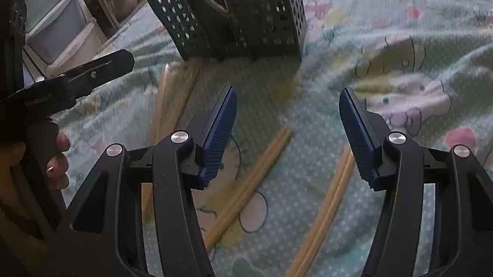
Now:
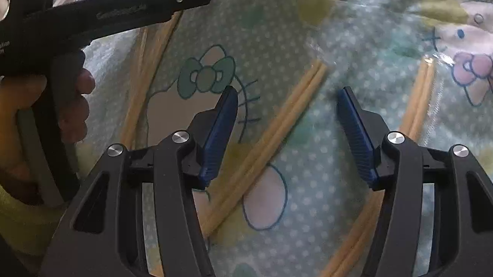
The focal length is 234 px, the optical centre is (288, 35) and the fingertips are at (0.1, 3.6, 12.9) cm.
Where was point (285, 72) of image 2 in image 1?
[265, 134]
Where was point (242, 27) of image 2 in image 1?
[234, 106]
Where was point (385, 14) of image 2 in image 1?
[330, 93]
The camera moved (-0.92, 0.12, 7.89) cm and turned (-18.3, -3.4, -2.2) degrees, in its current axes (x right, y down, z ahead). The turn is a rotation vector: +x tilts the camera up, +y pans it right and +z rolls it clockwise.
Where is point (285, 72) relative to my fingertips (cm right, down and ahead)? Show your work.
Match in image 1: (265, 134)
Lens distortion: too large to triangulate
Depth by eye ≈ 13.5 cm
Right of the camera = (x - centre x) * depth / focal length = (285 - 288) * 13.5 / 234 = -0.2 cm
Down from the camera = (y - centre y) * depth / focal length = (72 - 35) * 13.5 / 234 = 2.1 cm
From the fingertips = (right, down, depth) - fingertips = (-0.2, 2.1, 13.5) - (0.1, 3.6, 12.9) = (-0.3, -1.5, 0.6) cm
Would the fingertips close on that exact spot? maybe
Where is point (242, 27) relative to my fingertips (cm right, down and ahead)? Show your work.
Match in image 1: (234, 106)
Lens distortion: small
Corrected for the turn = (234, 106) rotated by (18.3, 3.4, 2.2) degrees = (249, 27)
Parallax in x = 249 - 242 = 7 px, too small to triangulate
Depth by eye ≈ 16.2 cm
Right of the camera = (x - centre x) * depth / focal length = (242 - 288) * 16.2 / 234 = -3.2 cm
Down from the camera = (y - centre y) * depth / focal length = (27 - 35) * 16.2 / 234 = -0.6 cm
From the fingertips = (right, down, depth) - fingertips = (-3.2, -0.6, 16.2) - (0.1, 3.6, 12.9) = (-3.3, -4.2, 3.3) cm
Would the fingertips close on that exact spot? no
